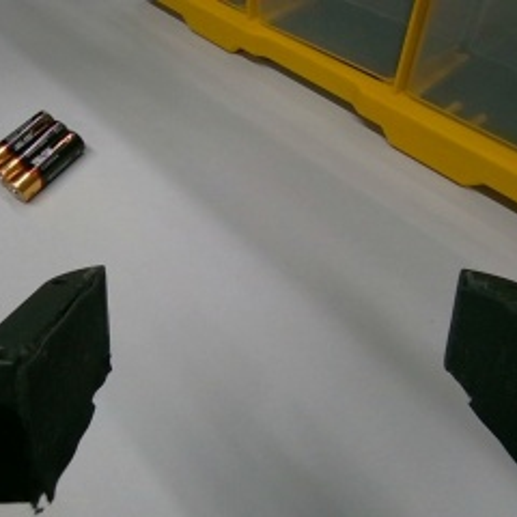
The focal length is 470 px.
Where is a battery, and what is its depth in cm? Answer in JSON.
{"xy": [59, 154], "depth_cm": 26.1}
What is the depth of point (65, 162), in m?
0.265
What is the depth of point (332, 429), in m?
0.176
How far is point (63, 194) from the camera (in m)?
0.258
